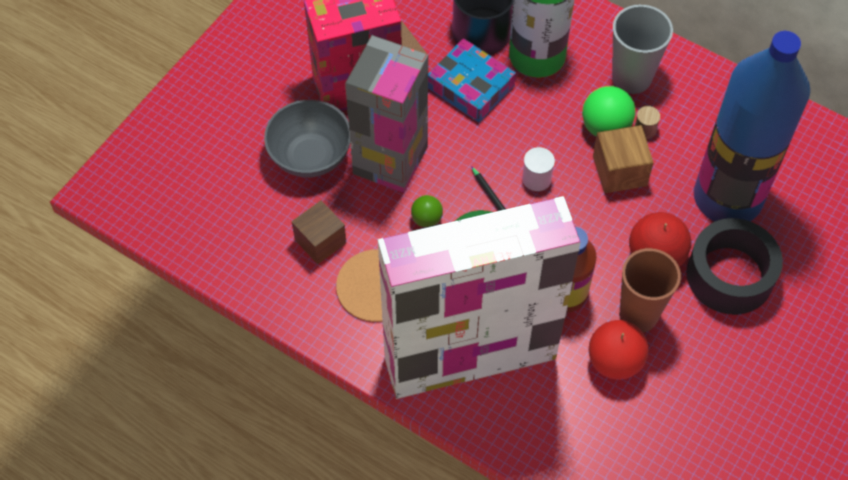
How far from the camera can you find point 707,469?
60.14 inches

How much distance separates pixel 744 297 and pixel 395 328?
439 mm

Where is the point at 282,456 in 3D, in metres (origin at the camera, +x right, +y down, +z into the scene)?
(-0.234, 0.358, 2.257)

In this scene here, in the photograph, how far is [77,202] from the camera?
1.697 m

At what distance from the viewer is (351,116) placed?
1.602m

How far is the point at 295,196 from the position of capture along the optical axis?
1.701m

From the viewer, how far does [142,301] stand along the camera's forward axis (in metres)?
2.397

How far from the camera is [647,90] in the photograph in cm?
178.1

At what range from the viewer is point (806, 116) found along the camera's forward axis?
1.761 metres

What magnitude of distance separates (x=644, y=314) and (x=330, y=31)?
0.500m

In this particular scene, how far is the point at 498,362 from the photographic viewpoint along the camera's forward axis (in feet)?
5.104

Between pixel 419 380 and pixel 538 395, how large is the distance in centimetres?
14.2

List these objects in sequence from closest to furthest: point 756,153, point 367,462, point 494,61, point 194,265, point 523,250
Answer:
point 523,250 < point 756,153 < point 194,265 < point 494,61 < point 367,462

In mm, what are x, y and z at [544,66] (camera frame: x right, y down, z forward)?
(157, -225, 1771)

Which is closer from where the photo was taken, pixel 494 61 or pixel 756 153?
pixel 756 153

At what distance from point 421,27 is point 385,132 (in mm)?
283

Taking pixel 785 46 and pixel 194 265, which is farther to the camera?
pixel 194 265
